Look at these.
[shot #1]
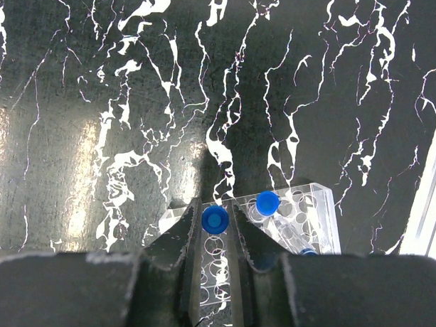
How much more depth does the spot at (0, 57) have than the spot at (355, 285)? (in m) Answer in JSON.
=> {"estimate_m": 0.203}
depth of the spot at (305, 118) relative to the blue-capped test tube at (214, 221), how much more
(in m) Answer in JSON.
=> {"estimate_m": 0.111}
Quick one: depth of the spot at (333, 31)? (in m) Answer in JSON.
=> {"estimate_m": 0.231}
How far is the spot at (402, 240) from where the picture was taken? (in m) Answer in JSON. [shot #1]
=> {"estimate_m": 0.246}
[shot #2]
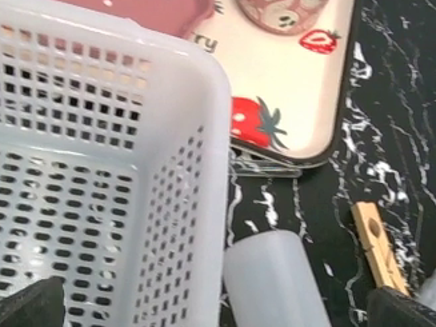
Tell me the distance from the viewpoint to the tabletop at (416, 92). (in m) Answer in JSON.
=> {"estimate_m": 0.525}
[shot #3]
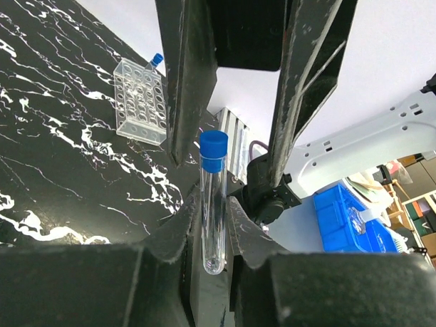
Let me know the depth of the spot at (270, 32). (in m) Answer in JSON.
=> {"estimate_m": 0.150}
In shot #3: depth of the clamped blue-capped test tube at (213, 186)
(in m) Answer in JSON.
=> {"estimate_m": 0.129}
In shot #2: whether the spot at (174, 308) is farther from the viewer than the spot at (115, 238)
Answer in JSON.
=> {"estimate": false}
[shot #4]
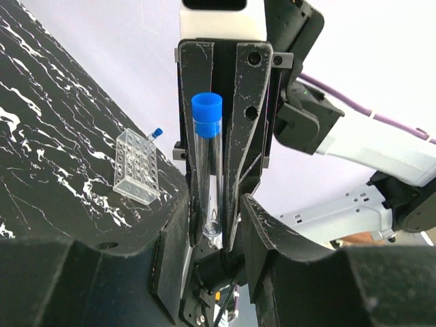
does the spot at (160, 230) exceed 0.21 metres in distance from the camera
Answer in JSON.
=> {"estimate": false}
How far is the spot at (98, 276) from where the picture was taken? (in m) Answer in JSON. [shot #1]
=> {"estimate_m": 0.032}
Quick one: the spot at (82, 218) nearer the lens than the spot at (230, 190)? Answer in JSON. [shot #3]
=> {"estimate": true}
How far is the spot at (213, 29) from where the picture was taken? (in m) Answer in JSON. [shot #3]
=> {"estimate_m": 0.156}
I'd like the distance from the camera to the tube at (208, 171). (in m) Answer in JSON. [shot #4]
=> {"estimate_m": 0.133}
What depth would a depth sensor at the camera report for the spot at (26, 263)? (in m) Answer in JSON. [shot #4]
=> {"estimate_m": 0.032}
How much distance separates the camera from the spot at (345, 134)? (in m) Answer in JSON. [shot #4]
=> {"estimate_m": 0.296}
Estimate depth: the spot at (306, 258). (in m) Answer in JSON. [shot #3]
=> {"estimate_m": 0.037}
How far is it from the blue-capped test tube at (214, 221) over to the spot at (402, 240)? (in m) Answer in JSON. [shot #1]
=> {"estimate_m": 0.210}
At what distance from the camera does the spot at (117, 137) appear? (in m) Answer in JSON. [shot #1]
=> {"estimate_m": 0.240}
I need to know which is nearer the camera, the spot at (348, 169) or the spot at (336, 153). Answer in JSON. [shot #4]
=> {"estimate": "spot at (336, 153)"}
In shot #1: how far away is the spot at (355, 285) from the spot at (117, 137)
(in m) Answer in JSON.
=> {"estimate_m": 0.235}
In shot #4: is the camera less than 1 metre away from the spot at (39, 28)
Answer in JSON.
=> {"estimate": true}
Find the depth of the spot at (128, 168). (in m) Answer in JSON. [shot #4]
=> {"estimate_m": 0.456}
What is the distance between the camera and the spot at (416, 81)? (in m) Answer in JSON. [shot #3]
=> {"estimate_m": 0.606}
